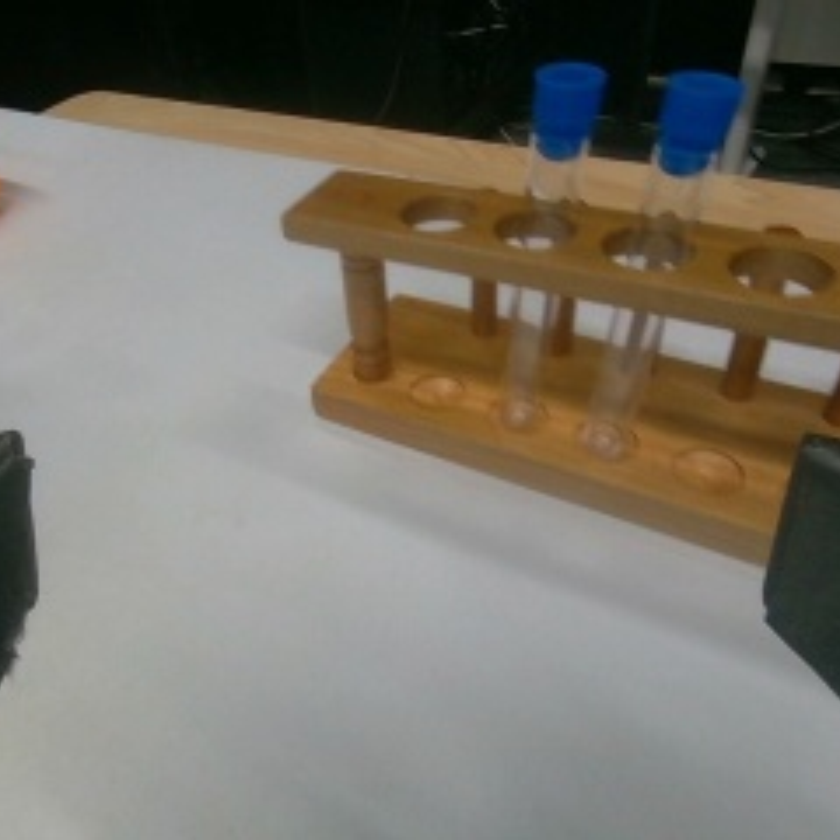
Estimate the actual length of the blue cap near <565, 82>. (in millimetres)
22mm
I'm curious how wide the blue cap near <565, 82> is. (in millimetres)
15mm
